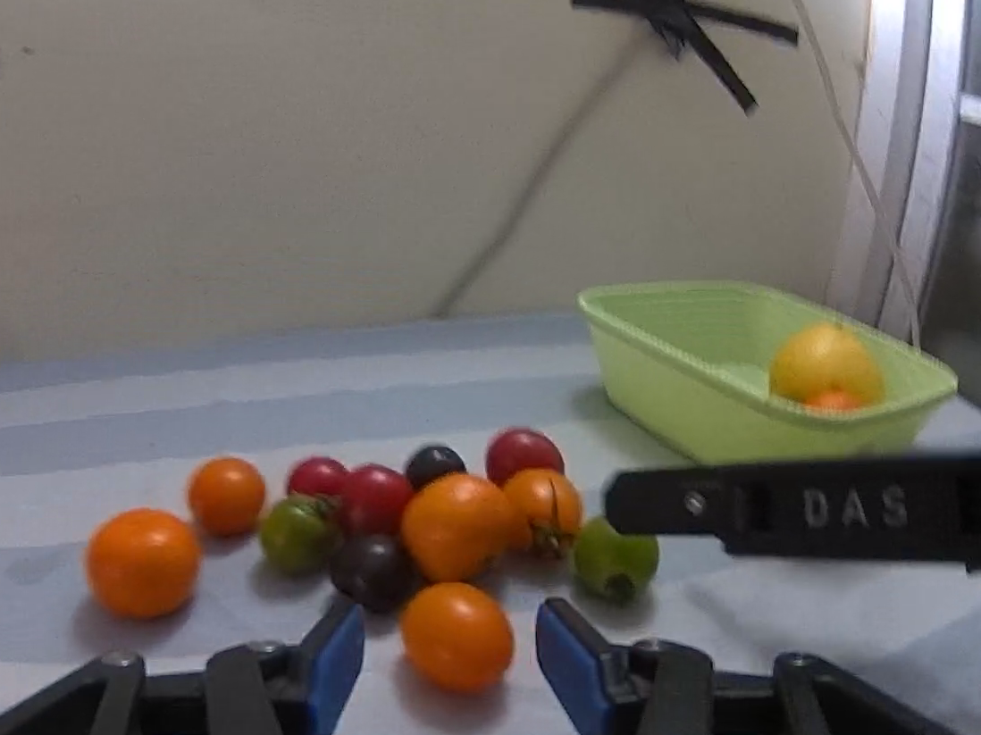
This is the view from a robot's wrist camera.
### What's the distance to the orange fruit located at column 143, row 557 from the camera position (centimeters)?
18.5 centimeters

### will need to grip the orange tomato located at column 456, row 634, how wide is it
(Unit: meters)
0.032 meters

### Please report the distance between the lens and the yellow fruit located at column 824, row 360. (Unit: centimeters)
28.9 centimeters

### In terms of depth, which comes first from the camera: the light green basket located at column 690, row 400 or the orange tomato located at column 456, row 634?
the orange tomato

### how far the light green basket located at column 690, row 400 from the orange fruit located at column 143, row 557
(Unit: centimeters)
22.2 centimeters

